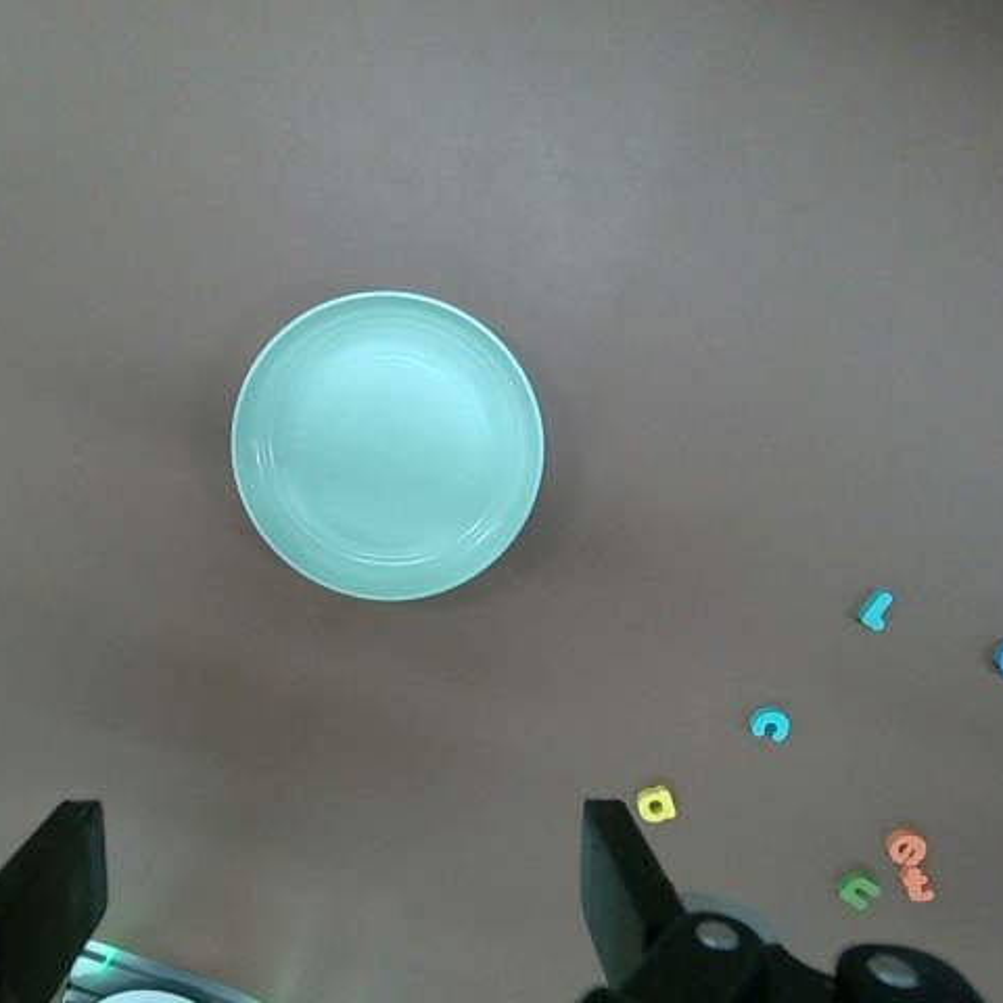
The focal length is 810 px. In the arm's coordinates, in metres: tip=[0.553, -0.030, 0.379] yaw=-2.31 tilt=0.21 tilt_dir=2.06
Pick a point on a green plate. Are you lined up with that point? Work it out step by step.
Green plate: at (389, 448)
Spot straight below the gripper: (422, 440)
Gap right in the image ≈ -0.021 m
Gap up in the image ≈ -0.005 m
Image right, in the arm's axes = (cos(yaw), sin(yaw)) = (cos(-2.31), sin(-2.31)) = (-0.674, -0.739)
Image up, in the arm's axes = (-sin(yaw), cos(yaw)) = (0.739, -0.674)
Move = gap right × image right + gap up × image up = -0.021 × (-0.674, -0.739) + (-0.005) × (0.739, -0.674) = (0.010, 0.019) m
Goal = tip + move = (0.553, -0.030) + (0.010, 0.019) = (0.563, -0.011) m
Distance to move = √(0.010² + 0.019²) = 0.021 m
Lined up (within 0.02 m)? 0.021 ≥ 0.02, so no
